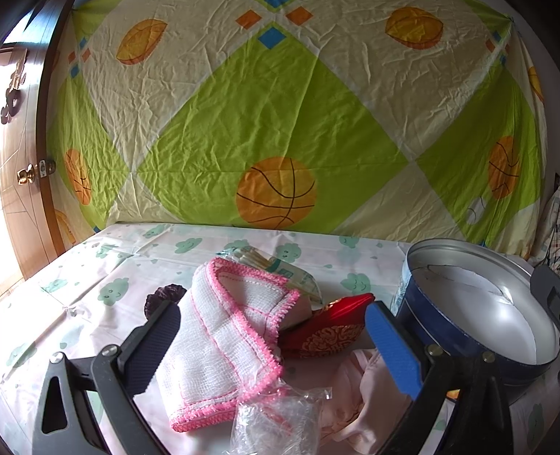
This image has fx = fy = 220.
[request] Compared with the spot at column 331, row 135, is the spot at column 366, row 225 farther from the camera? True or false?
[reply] True.
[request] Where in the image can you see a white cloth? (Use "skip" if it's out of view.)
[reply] column 220, row 340
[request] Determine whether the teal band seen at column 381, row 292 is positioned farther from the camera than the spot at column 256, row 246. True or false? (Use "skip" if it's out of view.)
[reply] skip
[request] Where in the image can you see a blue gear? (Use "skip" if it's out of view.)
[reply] skip
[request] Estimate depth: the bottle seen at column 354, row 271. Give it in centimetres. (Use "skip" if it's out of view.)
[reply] skip
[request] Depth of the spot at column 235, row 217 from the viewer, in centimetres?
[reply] 43.8 cm.
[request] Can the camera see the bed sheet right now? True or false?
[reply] True.
